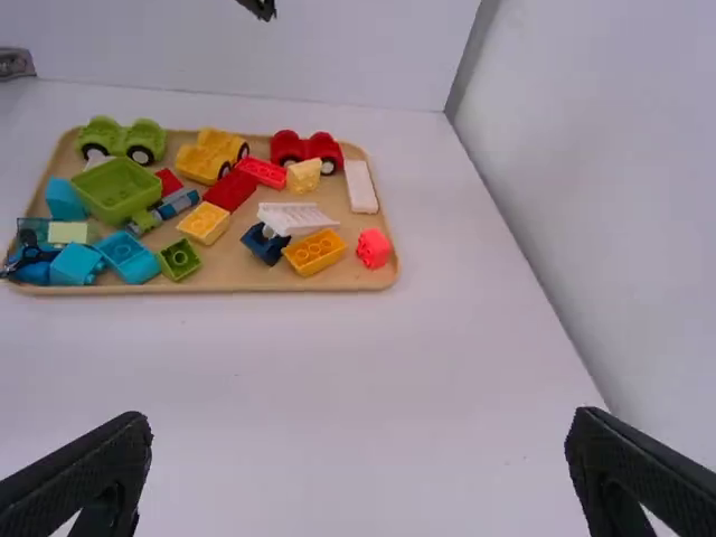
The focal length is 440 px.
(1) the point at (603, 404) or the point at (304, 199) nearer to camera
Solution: The point at (603, 404)
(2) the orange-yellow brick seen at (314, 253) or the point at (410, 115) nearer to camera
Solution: The orange-yellow brick seen at (314, 253)
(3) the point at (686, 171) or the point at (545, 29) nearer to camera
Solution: The point at (686, 171)
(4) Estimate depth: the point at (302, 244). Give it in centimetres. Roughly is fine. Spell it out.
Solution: Forty-six centimetres
